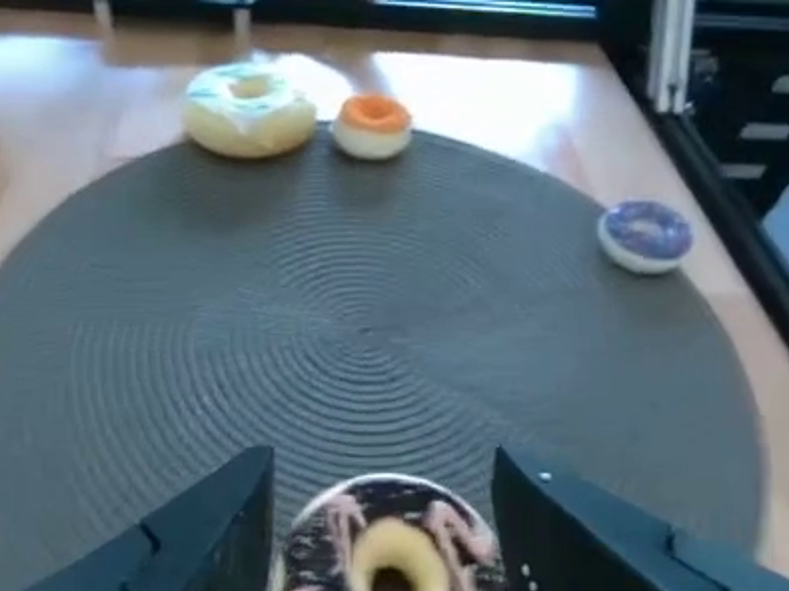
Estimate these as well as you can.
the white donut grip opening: 8 centimeters
